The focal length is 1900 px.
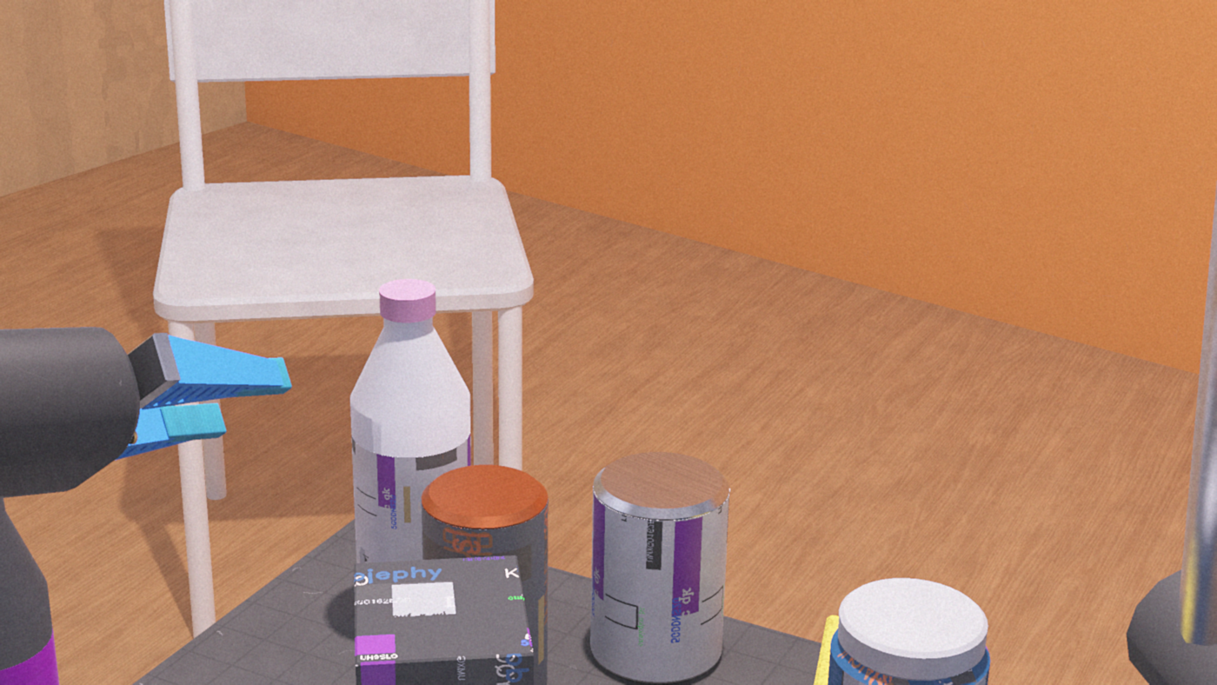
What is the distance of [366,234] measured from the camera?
2.36 metres

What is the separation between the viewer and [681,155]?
3.63 m

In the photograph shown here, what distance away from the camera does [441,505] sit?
970 millimetres

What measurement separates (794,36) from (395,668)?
2806mm

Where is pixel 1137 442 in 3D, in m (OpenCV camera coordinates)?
(0.808, 0.153, 2.898)

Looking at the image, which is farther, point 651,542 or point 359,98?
point 359,98

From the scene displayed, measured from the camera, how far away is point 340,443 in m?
2.85

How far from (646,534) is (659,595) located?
0.04 m

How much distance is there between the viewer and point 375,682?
706 mm

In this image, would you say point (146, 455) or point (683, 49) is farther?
point (683, 49)

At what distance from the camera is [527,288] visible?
2.22 meters

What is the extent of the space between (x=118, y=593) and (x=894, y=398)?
1258mm

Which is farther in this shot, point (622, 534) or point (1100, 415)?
point (1100, 415)

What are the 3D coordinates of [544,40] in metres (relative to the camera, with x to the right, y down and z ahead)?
(-0.126, -0.596, 3.744)

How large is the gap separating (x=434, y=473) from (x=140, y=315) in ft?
7.81

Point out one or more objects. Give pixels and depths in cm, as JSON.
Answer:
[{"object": "jar", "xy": [908, 636], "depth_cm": 84.7}]

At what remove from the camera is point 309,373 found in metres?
3.08

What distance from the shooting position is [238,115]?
169.90 inches
